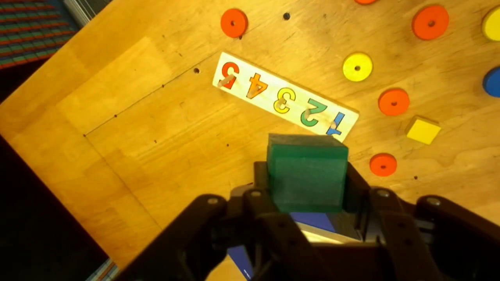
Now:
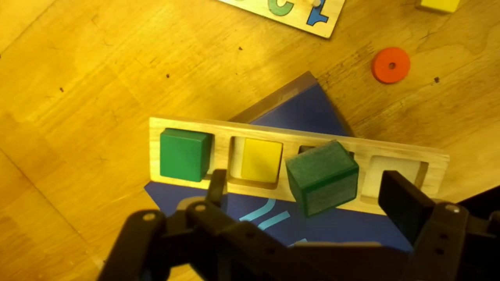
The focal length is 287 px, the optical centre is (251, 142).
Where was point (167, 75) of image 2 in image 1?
[227, 145]
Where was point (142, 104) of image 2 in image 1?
[208, 158]
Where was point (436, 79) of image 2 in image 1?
[416, 177]
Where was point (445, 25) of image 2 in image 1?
[425, 146]
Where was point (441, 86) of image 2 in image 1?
[419, 181]
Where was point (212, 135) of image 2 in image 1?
hidden
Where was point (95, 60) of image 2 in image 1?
[179, 128]
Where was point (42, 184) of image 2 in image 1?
[137, 193]
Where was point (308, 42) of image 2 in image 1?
hidden
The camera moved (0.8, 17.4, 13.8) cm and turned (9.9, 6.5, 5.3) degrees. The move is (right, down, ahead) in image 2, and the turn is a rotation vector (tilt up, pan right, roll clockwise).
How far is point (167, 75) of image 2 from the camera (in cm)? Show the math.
Same point in image 1: (227, 145)
Lens distortion: small
Without the rotation = (227, 145) rotated by (-9.9, -6.5, -5.3) degrees = (196, 199)
Shift in y = 199 - 75 = 124 px
Pixels from centre = 199 - 142 = 57 px
Depth = (focal length × move down - pixels from centre × move ahead) / shift = (287 × 17.4 - 57 × 13.8) / 124 = (4993.8 - 786.6) / 124 = 4207.2 / 124 = 33.9 cm
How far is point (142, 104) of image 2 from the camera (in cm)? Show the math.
Same point in image 1: (208, 158)
Lens distortion: small
Without the rotation = (208, 158) rotated by (-9.9, -6.5, -5.3) degrees = (176, 215)
Shift in y = 215 - 104 = 111 px
Pixels from centre = 215 - 142 = 73 px
Depth = (focal length × move down - pixels from centre × move ahead) / shift = (287 × 17.4 - 73 × 13.8) / 111 = (4993.8 - 1007.4) / 111 = 3986.4 / 111 = 35.9 cm
